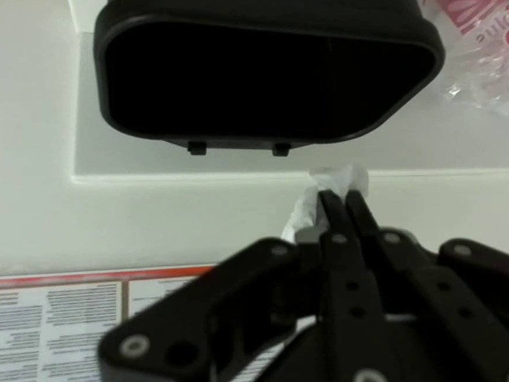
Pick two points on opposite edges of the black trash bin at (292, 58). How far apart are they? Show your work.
Actual size ≈ 18.5 cm
Edge pixels: (94, 58), (444, 58)
Size in the image = 444 − 94 = 350 px
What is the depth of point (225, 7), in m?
0.193
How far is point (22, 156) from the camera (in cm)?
36.7
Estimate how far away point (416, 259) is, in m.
0.116
